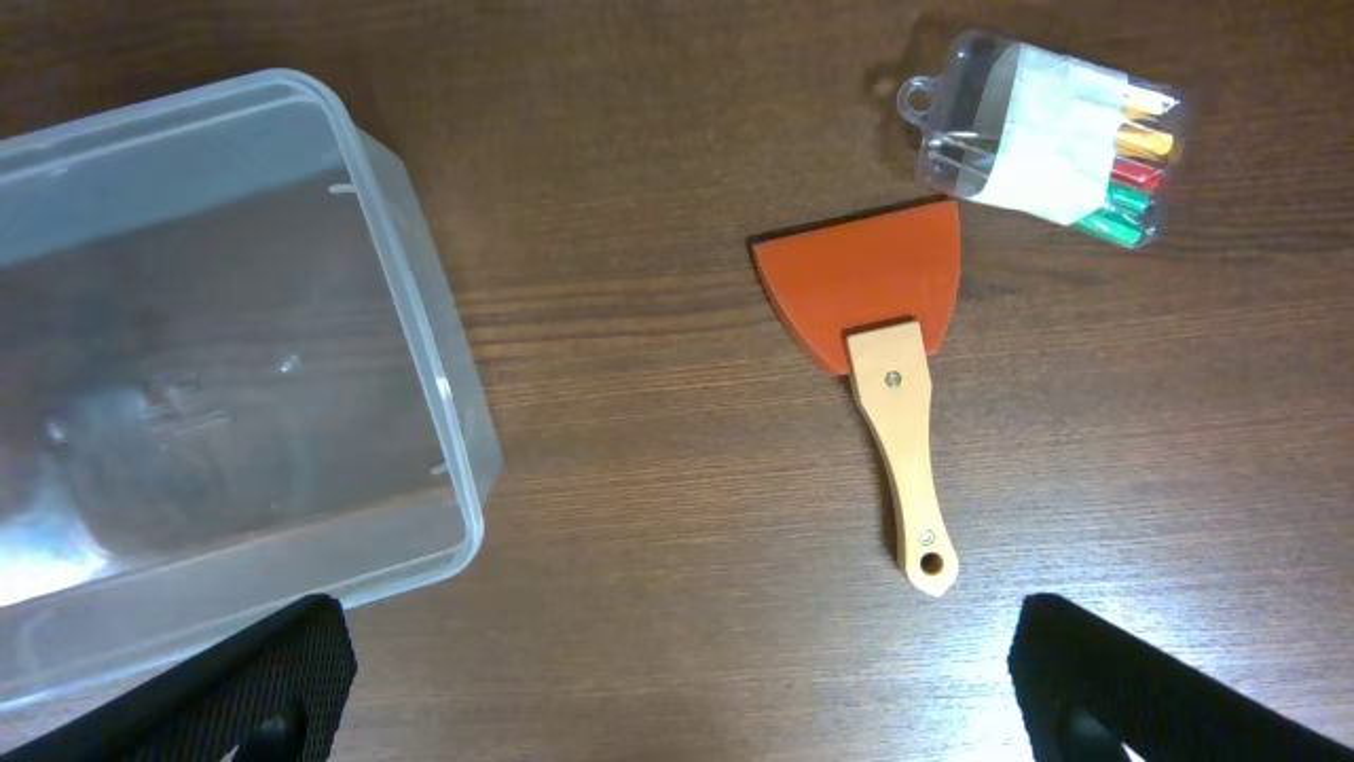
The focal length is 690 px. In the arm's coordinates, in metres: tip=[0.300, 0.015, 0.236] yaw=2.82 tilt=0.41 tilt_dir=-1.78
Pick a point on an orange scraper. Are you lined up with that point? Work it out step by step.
Orange scraper: at (862, 274)
Spot straight below the gripper: (697, 441)
Offset right in the image ≈ 0.078 m
Offset up in the image ≈ 0.082 m
Image right, in the arm's axes = (cos(yaw), sin(yaw)) = (cos(2.82), sin(2.82)) = (-0.949, 0.316)
Image up, in the arm's axes = (-sin(yaw), cos(yaw)) = (-0.316, -0.949)
Move = offset right * image right + offset up * image up = 0.078 * (-0.949, 0.316) + 0.082 * (-0.316, -0.949) = (-0.100, -0.053) m
Target = tip + move = (0.300, 0.015) + (-0.100, -0.053) = (0.200, -0.038) m
Distance to move = sqrt((-0.100)^2 + (-0.053)^2) = 0.113 m
Lined up (within 0.02 m)? 0.113 >= 0.02, so no
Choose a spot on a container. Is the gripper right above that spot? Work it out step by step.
Container: at (1050, 130)
Spot straight below the gripper: (697, 441)
Offset right in the image ≈ 0.153 m
Offset up in the image ≈ 0.141 m
Image right, in the arm's axes = (cos(yaw), sin(yaw)) = (cos(2.82), sin(2.82)) = (-0.949, 0.316)
Image up, in the arm's axes = (-sin(yaw), cos(yaw)) = (-0.316, -0.949)
Move = offset right * image right + offset up * image up = 0.153 * (-0.949, 0.316) + 0.141 * (-0.316, -0.949) = (-0.190, -0.085) m
Target = tip + move = (0.300, 0.015) + (-0.190, -0.085) = (0.110, -0.070) m
Distance to move = sqrt((-0.190)^2 + (-0.085)^2) = 0.208 m
Lined up (within 0.02 m)? 0.208 >= 0.02, so no
